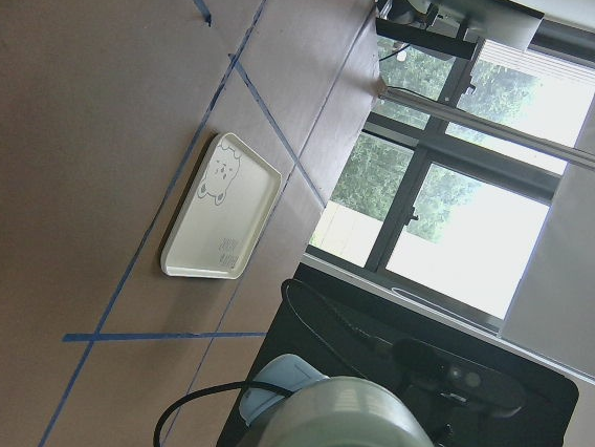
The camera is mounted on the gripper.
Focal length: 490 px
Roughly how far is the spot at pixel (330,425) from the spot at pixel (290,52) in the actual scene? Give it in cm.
Straight line: 64.0 centimetres.
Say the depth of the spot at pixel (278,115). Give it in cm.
Roughly 85.4 centimetres from the viewpoint.
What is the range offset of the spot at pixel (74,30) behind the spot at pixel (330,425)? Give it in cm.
Around 10.1 centimetres, I think.
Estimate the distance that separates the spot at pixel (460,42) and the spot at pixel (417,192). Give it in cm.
Around 160.5 centimetres, point to point.
